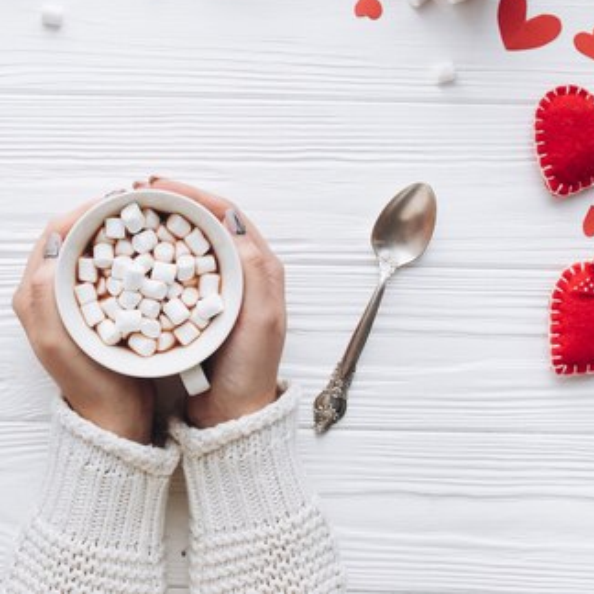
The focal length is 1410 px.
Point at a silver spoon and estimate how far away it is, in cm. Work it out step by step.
Pixel: (391, 257)
Edges: (319, 433), (424, 184)
Size in pixels = √((424 − 319)² + (433 − 184)²) = 270 px
Actual size ≈ 15.2 cm
Distance = focal length × actual size ÷ size in pixels = 1410 × 15.2 ÷ 270 = 79.4 cm
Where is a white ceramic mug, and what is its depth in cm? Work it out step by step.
Pixel: (121, 352)
Edges: (103, 198), (204, 391)
Size in pixels = √((204 − 103)² + (391 − 198)²) = 218 px
Actual size ≈ 11.3 cm
Distance = focal length × actual size ÷ size in pixels = 1410 × 11.3 ÷ 218 = 73.1 cm
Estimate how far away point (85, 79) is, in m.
0.799
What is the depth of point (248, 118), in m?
0.797
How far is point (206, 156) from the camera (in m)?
0.797
